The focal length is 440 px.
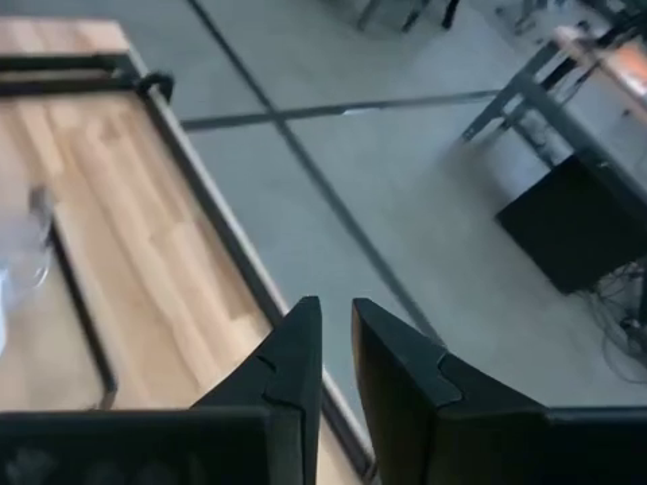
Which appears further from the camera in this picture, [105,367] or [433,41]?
[433,41]

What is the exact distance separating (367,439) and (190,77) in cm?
202.4

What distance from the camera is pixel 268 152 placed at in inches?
82.23

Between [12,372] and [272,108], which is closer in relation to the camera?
[12,372]

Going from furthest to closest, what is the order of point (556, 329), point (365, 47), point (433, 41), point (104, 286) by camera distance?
1. point (433, 41)
2. point (365, 47)
3. point (556, 329)
4. point (104, 286)

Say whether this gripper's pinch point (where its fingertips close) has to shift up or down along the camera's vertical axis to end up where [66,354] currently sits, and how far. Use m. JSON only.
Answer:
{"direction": "down", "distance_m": 0.106}

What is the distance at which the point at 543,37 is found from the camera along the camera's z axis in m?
4.639

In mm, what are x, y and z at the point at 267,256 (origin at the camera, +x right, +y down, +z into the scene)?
(-224, 56, 1743)

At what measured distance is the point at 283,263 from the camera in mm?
1758

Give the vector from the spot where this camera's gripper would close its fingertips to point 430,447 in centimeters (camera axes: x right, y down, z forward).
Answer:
(1.0, 1.2, -4.4)

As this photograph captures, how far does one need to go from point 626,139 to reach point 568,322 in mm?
1498

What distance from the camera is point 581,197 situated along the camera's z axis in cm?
227.0

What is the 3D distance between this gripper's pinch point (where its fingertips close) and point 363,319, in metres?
0.014

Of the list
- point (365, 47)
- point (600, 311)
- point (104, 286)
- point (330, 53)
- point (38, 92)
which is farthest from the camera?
point (365, 47)

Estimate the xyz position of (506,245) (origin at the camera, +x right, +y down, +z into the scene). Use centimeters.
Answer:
(103.1, 1.9, 253.5)

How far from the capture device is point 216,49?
236.7cm

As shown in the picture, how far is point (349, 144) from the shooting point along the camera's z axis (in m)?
2.423

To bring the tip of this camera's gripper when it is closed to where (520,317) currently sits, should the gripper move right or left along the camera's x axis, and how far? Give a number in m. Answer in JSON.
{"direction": "right", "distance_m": 0.981}

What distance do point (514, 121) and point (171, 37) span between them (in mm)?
2157

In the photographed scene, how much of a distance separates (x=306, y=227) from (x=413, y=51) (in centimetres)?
224.7

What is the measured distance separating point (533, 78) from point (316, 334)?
9.780 feet

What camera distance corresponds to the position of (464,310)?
6.833 ft

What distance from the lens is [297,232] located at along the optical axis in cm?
188.8

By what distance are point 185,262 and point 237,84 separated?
1892mm

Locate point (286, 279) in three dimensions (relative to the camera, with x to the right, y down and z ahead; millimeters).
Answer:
(-147, 144, 1721)

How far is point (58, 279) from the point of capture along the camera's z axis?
50.9cm

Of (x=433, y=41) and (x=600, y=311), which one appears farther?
(x=433, y=41)
